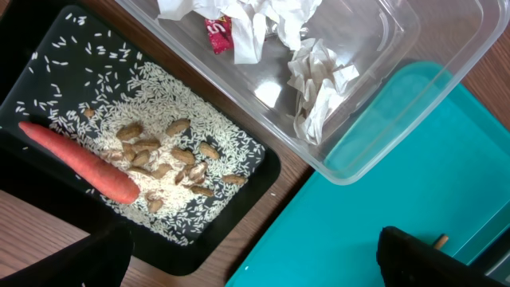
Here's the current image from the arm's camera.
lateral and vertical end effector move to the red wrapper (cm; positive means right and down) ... -3.2, -6.5
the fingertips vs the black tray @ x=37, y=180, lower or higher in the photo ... lower
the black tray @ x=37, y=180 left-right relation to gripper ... left
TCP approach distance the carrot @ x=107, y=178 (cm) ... 15.4
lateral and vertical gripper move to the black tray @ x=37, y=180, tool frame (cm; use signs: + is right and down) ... -23.0, 8.2
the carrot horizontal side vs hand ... left
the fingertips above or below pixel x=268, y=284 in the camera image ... above
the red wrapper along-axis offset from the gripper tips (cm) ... 17.6
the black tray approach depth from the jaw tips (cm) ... 15.5
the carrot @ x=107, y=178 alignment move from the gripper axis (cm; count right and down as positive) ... -15.5, 7.9
